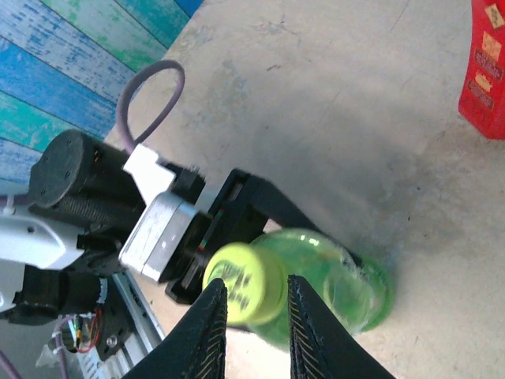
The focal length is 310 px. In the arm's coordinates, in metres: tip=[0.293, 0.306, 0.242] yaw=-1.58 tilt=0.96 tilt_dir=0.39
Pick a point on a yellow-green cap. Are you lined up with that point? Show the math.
Yellow-green cap: at (253, 274)
Where the gripper would land if lowered vertically: (287, 295)
Gap right in the picture ≈ -0.010 m
Gap up in the picture ≈ 0.007 m
Picture right, in the arm's axes = (cos(yaw), sin(yaw)) = (cos(-1.58), sin(-1.58)) = (-0.009, -1.000)
Picture up, in the arm's axes = (-sin(yaw), cos(yaw)) = (1.000, -0.009)
Move = gap right × picture right + gap up × picture up = -0.010 × (-0.009, -1.000) + 0.007 × (1.000, -0.009) = (0.007, 0.010) m
Target = tip + move = (0.293, 0.306) + (0.007, 0.010) = (0.300, 0.316) m
Length of the move = √(0.007² + 0.010²) = 0.012 m
Lined up (within 0.02 m)? 0.012 < 0.02, so yes
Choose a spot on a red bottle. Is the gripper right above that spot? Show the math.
Red bottle: at (483, 95)
Where the gripper would land if lowered vertically: (287, 295)
Gap right in the picture ≈ 0.107 m
Gap up in the picture ≈ 0.149 m
Picture right, in the arm's axes = (cos(yaw), sin(yaw)) = (cos(-1.58), sin(-1.58)) = (-0.009, -1.000)
Picture up, in the arm's axes = (-sin(yaw), cos(yaw)) = (1.000, -0.009)
Move = gap right × picture right + gap up × picture up = 0.107 × (-0.009, -1.000) + 0.149 × (1.000, -0.009) = (0.148, -0.108) m
Target = tip + move = (0.293, 0.306) + (0.148, -0.108) = (0.441, 0.198) m
Length of the move = √(0.148² + (-0.108)²) = 0.183 m
Lined up (within 0.02 m)? 0.183 ≥ 0.02, so no
